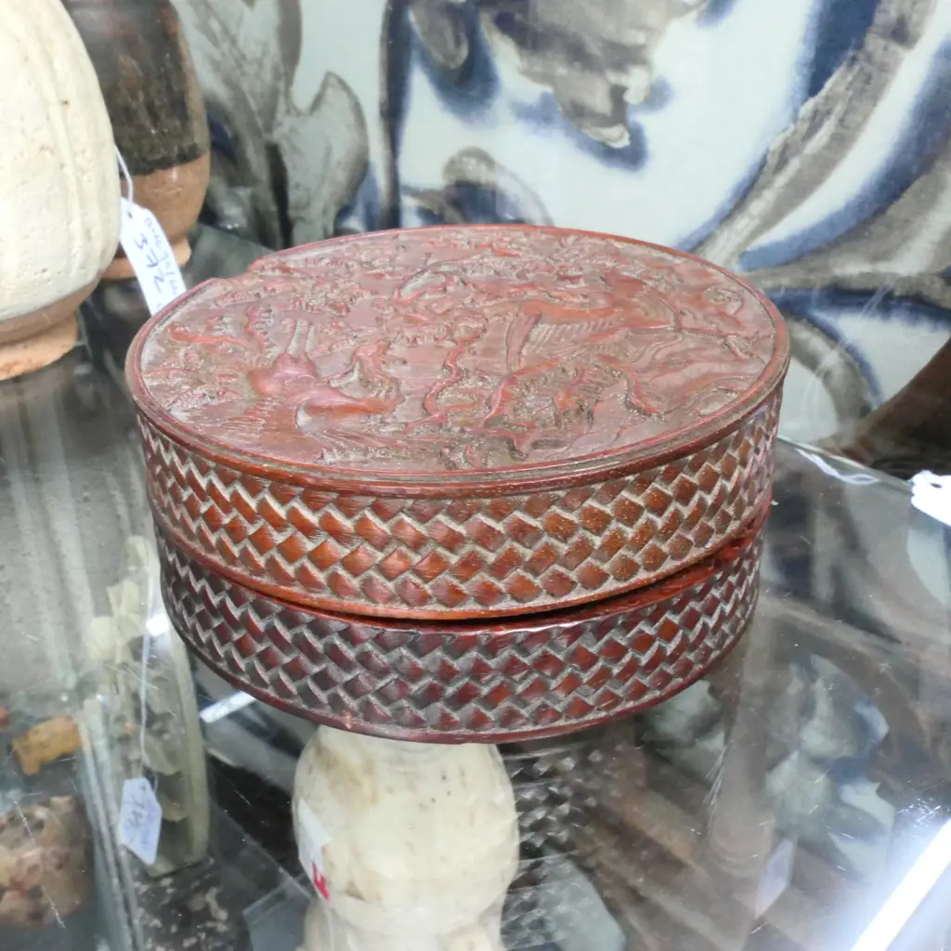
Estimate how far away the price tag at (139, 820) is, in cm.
36.8
